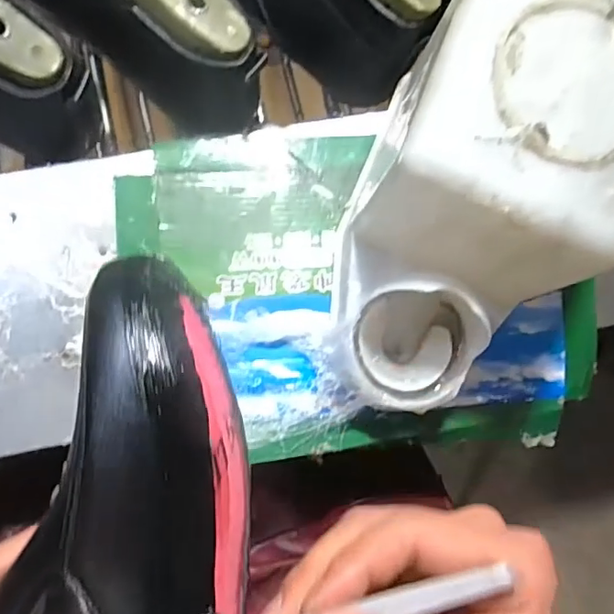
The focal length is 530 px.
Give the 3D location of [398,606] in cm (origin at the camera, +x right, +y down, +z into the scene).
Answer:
(3.2, 10.4, 17.5)

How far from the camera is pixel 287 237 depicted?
1.363 ft

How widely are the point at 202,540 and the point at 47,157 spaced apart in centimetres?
36.1

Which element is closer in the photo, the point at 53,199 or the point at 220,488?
the point at 220,488

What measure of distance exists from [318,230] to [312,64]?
0.164 metres

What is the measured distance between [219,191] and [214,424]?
0.229 m

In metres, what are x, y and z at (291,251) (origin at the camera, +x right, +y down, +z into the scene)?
(-0.012, -0.042, 0.415)

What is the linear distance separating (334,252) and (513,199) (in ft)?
0.562

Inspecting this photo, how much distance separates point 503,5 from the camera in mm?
274

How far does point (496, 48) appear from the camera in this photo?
0.891 ft

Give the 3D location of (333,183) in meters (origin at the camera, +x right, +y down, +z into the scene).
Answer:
(0.021, -0.097, 0.429)

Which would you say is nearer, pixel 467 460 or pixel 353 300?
pixel 353 300

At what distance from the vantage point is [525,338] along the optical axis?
426 mm

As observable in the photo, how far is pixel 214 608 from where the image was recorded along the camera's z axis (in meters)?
0.219

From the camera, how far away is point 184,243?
404 millimetres

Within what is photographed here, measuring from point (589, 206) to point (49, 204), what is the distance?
36.5 cm

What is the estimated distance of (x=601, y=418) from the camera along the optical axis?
124.4cm

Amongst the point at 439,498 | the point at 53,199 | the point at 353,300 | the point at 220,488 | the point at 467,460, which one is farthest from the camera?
the point at 467,460

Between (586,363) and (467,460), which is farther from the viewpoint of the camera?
(467,460)

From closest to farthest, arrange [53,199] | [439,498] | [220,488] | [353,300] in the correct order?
1. [220,488]
2. [353,300]
3. [53,199]
4. [439,498]

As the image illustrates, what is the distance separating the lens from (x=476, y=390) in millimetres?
420

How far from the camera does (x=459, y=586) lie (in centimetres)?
17.6

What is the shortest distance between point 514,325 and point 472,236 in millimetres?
156
